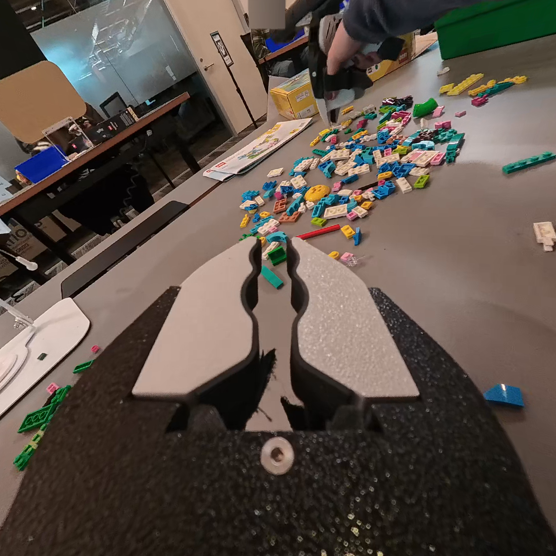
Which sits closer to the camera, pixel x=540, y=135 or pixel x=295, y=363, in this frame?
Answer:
pixel x=295, y=363
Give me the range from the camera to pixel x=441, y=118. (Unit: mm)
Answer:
335
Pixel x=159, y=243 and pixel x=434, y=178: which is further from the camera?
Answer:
pixel x=159, y=243
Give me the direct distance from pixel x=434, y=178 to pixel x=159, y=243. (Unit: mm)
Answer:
379
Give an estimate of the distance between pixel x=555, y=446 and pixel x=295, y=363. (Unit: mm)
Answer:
119
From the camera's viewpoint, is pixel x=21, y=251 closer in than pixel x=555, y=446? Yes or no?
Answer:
No
